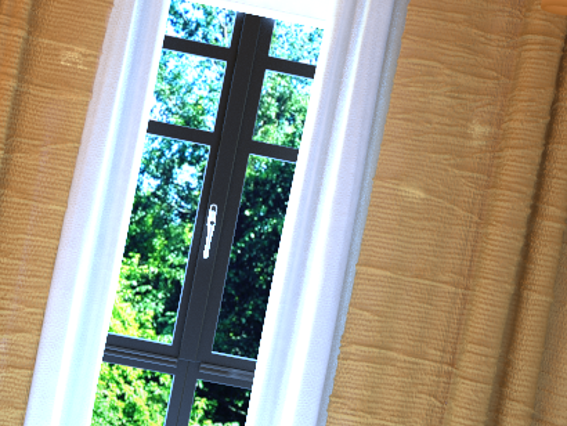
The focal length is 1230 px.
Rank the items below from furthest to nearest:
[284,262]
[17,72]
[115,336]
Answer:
[115,336] → [284,262] → [17,72]

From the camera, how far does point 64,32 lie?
3763 mm

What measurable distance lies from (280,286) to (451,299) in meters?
0.55

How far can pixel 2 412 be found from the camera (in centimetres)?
376

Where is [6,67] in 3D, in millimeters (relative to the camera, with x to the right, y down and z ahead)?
(-848, -446, 3687)

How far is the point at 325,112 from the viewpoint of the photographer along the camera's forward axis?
3.95m

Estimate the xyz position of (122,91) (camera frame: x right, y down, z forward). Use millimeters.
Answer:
(-511, -384, 3855)

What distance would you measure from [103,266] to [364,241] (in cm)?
83

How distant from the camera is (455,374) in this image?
3.96m

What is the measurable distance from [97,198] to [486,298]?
1.25 meters

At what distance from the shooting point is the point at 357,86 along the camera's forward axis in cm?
390

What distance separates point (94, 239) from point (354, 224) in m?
0.84

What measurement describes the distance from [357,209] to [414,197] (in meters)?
0.19

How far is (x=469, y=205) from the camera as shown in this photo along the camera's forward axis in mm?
3979

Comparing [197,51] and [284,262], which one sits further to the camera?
[197,51]

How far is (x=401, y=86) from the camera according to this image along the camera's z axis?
393cm

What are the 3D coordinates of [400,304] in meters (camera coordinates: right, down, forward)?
(0.37, 0.29, 3.95)

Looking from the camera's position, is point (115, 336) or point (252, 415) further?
point (115, 336)

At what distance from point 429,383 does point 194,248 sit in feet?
3.01

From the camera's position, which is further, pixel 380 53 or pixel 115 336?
pixel 115 336

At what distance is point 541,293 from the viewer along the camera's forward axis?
12.9 ft

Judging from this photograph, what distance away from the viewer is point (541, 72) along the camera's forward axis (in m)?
3.92

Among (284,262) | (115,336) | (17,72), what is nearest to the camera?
(17,72)
